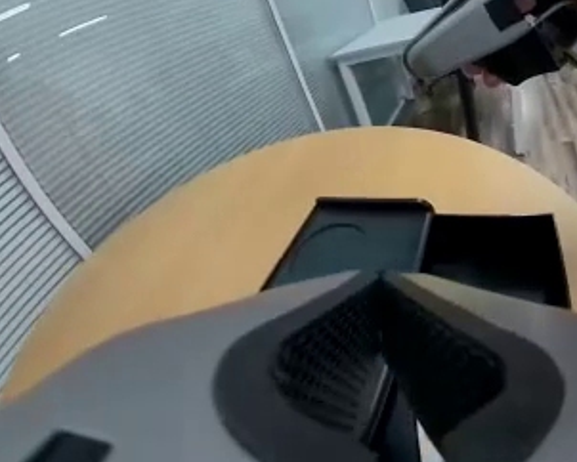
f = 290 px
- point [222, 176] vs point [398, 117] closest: point [222, 176]
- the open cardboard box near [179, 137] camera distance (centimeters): can't see any open cardboard box
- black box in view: yes
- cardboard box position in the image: no cardboard box visible
